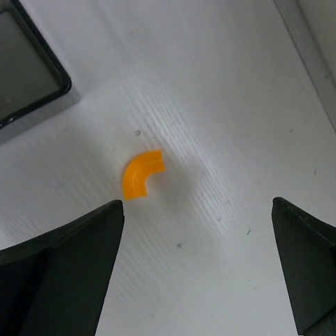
### Looking down the gripper's axis, how far ahead of the tips is the dark grey container at (16, 77) in mm? A rough figure will do.
around 77 mm

### Relative to where the hand is now, is the dark grey container at (16, 77) left or right?
left

